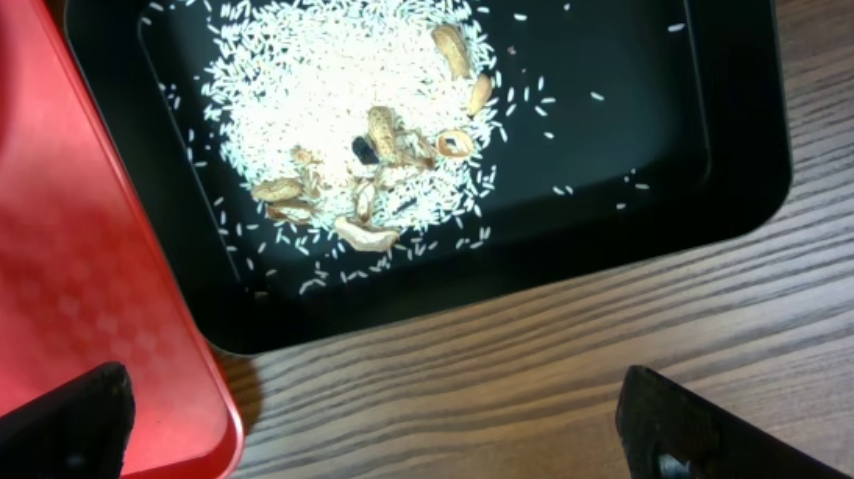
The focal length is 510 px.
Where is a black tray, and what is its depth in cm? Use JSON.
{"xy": [683, 134], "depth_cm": 23.6}
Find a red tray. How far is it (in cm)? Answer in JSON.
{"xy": [30, 292], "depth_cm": 29.5}
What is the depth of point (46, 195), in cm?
27.7
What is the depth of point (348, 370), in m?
0.29
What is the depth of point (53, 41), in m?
0.25
